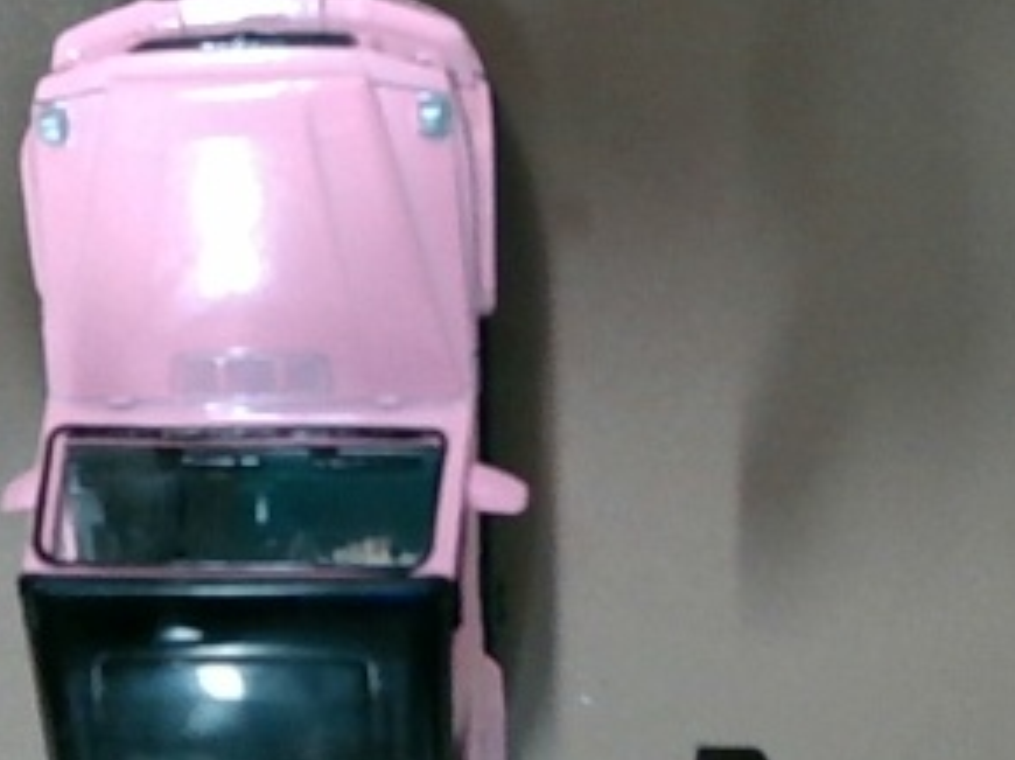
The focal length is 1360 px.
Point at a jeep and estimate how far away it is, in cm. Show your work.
Position in the image: (267, 309)
Opposite edges: (28, 536), (476, 551)
Span in the image = √((476 - 28)² + (551 - 536)²) = 448 px
Physical span ≈ 4.7 cm
Depth = focal length × physical span / span in the image = 1360 × 4.7 / 448 = 14.3 cm
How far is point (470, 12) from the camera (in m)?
0.158
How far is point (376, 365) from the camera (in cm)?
14.9
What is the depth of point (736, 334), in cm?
16.7
